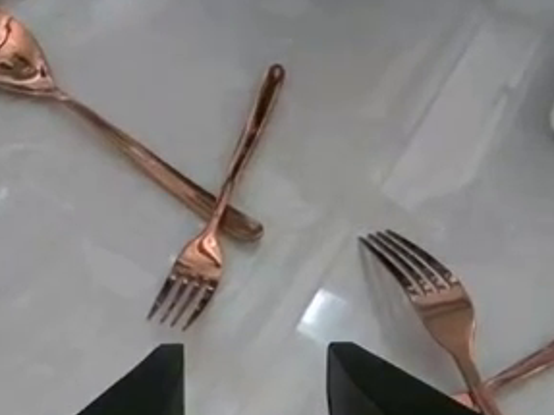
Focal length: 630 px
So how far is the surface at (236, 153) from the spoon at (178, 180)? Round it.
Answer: 3 cm.
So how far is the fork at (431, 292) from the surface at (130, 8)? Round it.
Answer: 25 cm.
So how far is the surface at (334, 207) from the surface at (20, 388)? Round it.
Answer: 16 cm.
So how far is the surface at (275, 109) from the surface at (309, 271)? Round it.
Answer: 10 cm.
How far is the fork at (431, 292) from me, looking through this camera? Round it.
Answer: 25 cm.
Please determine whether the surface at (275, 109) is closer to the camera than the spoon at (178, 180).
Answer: No.
